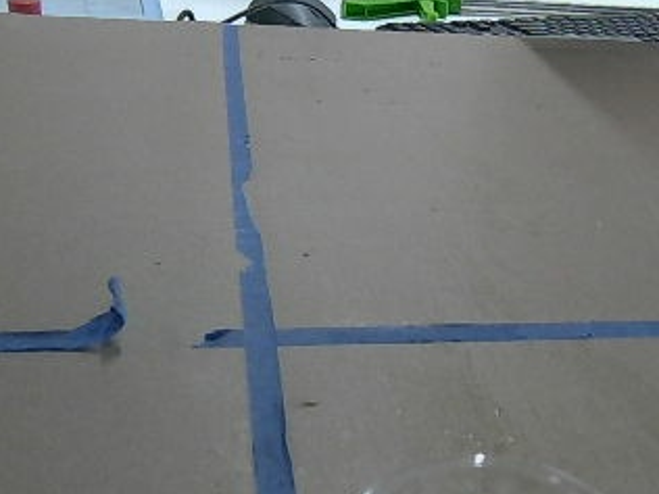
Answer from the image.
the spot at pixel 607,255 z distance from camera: 39.0 cm.
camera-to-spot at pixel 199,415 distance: 28.0 cm.
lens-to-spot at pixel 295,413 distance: 28.3 cm.
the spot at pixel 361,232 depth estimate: 39.4 cm.
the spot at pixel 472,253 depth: 38.4 cm.
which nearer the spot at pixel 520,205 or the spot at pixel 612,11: The spot at pixel 520,205.
